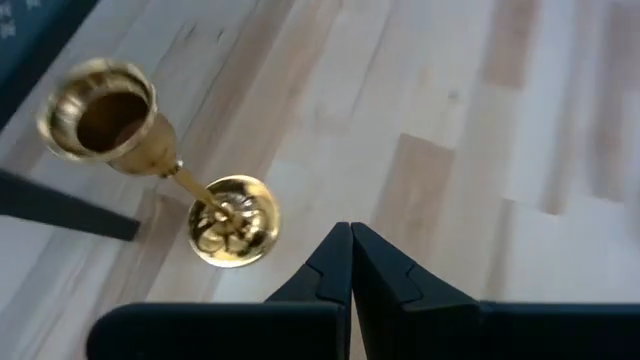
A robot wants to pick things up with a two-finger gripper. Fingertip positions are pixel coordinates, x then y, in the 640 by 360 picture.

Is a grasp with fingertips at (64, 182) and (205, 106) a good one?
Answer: Yes

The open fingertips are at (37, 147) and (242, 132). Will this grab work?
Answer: Yes

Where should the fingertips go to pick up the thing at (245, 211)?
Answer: [[85, 211], [202, 104]]

